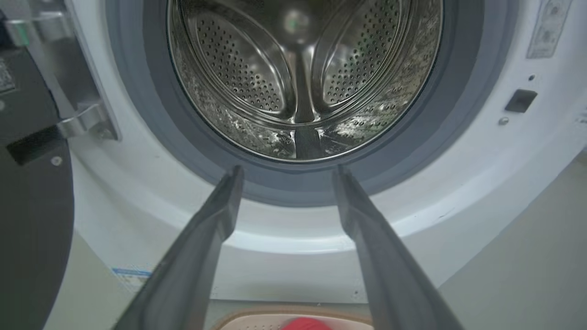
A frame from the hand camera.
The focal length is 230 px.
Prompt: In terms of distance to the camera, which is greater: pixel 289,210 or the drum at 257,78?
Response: The farther one is the drum at 257,78.

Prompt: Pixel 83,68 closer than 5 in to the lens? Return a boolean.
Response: false

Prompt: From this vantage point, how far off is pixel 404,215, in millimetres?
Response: 313 mm, roughly.

